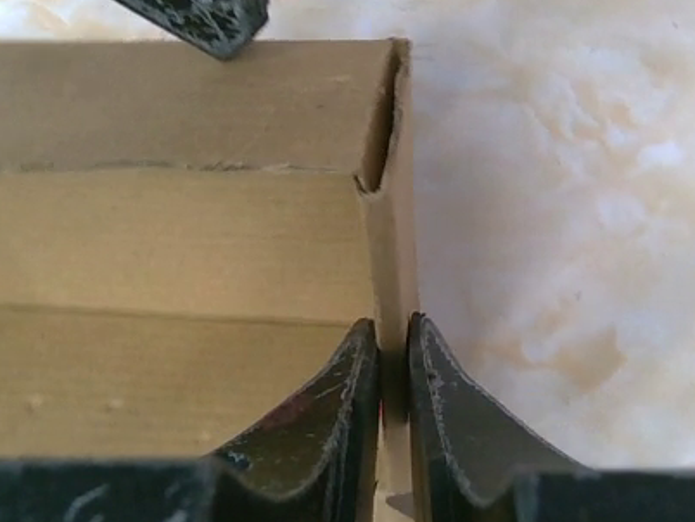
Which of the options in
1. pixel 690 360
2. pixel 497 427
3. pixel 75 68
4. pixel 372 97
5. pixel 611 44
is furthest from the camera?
pixel 611 44

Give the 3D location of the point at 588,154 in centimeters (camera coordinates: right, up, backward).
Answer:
(7.3, 3.2, -19.9)

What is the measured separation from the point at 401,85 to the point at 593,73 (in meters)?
0.103

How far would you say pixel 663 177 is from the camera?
7.60 inches

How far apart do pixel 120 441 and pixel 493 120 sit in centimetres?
14.2

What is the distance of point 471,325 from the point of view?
0.196 metres

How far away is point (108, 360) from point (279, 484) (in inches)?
5.75

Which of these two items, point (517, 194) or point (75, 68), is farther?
point (517, 194)

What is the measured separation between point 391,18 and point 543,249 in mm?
92

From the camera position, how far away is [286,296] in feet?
0.644

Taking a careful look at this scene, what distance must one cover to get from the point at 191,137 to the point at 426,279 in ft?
0.326

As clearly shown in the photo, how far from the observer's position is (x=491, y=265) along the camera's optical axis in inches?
7.82

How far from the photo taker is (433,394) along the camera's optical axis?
10.2 cm

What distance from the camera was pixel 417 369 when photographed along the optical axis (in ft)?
0.377

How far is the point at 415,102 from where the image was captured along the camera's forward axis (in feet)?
0.701

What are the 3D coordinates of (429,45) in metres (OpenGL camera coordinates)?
(0.027, 0.070, -0.217)

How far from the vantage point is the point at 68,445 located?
0.190m

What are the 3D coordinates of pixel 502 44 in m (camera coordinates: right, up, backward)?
(0.050, 0.070, -0.212)

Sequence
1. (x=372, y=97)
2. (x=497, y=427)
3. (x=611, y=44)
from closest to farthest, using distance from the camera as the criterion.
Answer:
(x=497, y=427) < (x=372, y=97) < (x=611, y=44)

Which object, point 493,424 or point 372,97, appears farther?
point 372,97

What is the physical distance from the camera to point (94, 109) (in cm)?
13.0

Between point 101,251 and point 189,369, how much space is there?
0.041 metres
